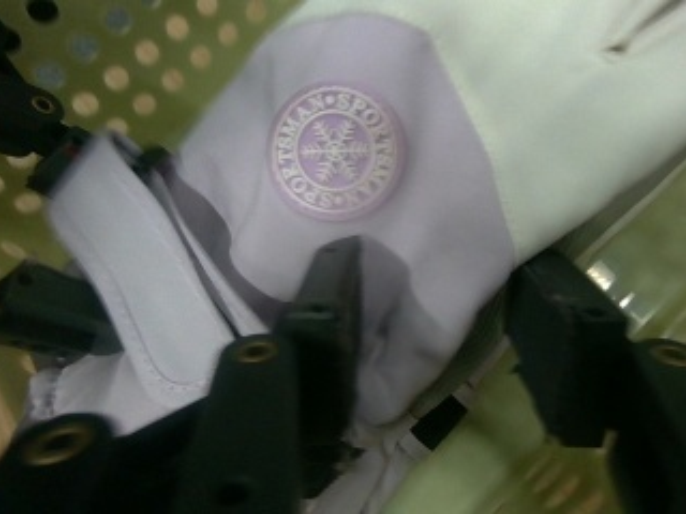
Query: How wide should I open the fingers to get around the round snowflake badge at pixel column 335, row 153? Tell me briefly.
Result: It measures about 2.6 centimeters.
